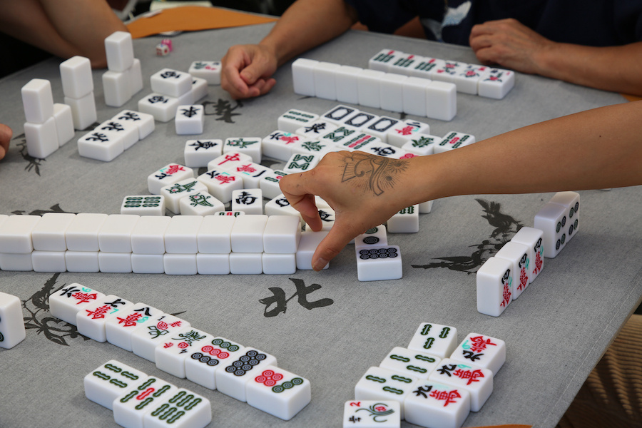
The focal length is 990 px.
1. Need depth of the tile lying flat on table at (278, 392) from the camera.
69.8 centimeters
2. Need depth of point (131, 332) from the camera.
76.0 centimeters
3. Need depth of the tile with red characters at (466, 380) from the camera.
70.0 centimeters
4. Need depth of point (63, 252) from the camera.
85.5 centimeters
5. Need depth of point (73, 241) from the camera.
85.2 centimeters
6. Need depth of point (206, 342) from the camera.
74.9 centimeters
